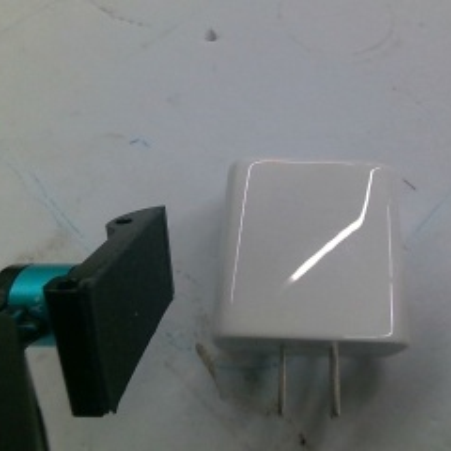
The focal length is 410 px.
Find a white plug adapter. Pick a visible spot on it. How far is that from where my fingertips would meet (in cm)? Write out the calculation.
Where the fingertips would meet: at (322, 252), depth ≈ 11.4 cm
White plug adapter: at (311, 295), depth ≈ 9.9 cm
Forward = object depth - fingertip depth = 9.9 - 11.4 = -1.5 cm
Right of the fingertips ≈ -0.4 cm
Down from the fingertips ≈ 1.0 cm
Total distance = √(forward² + right² + down²) = √((-1.5)² + (-0.4)² + 1.0²) = 1.8 cm
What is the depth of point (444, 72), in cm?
16.2
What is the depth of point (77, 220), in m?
0.129
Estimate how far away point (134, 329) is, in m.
0.081
